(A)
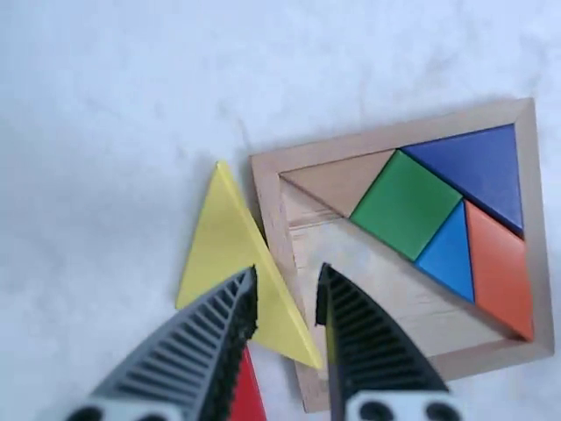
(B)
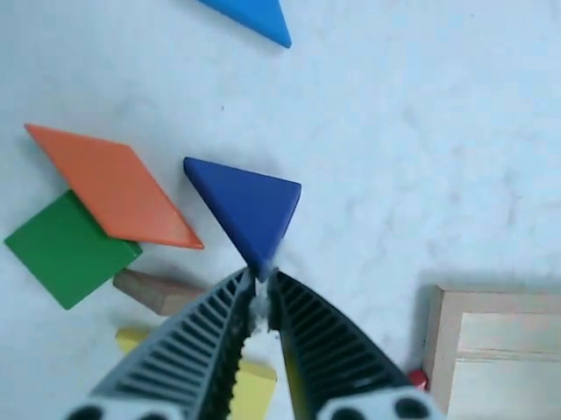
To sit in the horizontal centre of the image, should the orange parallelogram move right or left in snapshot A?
left
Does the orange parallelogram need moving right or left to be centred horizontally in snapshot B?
right
